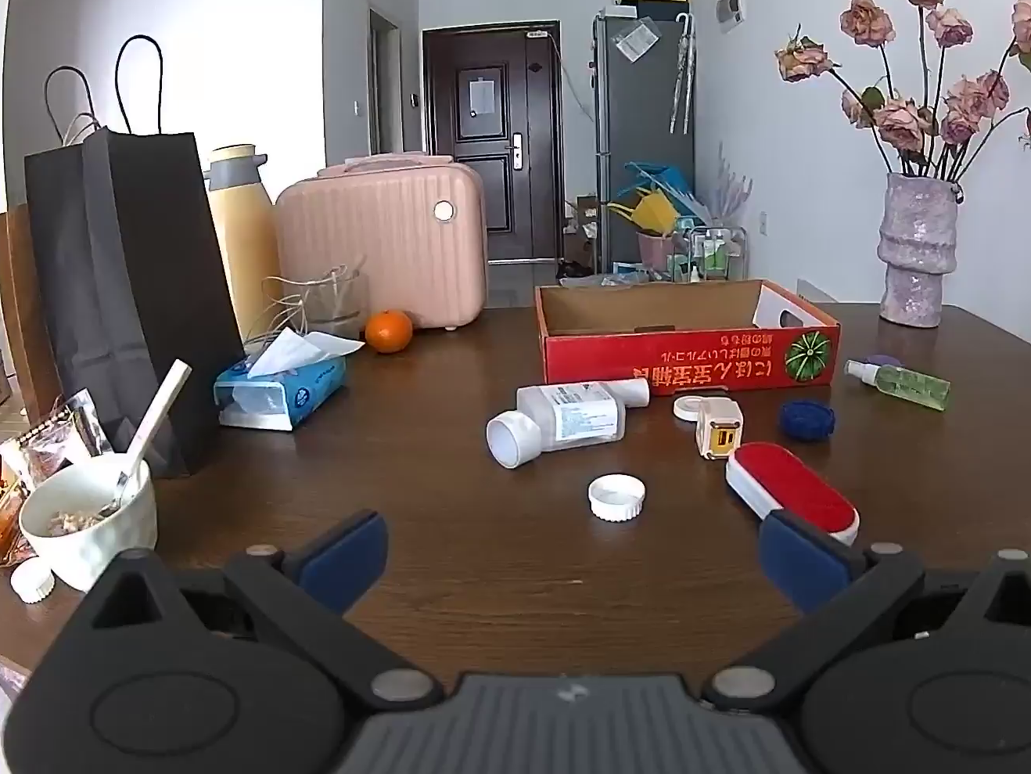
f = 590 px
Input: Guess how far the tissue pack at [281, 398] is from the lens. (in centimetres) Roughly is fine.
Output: Depth: 54 centimetres.
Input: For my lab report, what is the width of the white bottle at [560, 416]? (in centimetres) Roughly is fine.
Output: 6 centimetres, roughly.
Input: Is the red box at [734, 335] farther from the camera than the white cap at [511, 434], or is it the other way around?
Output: The red box is the more distant one.
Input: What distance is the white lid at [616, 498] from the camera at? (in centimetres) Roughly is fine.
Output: Close to 42 centimetres.
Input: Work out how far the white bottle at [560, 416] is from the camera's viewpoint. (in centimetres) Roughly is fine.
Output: Depth: 49 centimetres.
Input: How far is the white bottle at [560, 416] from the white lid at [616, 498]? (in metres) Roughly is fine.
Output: Estimated: 0.10 metres.
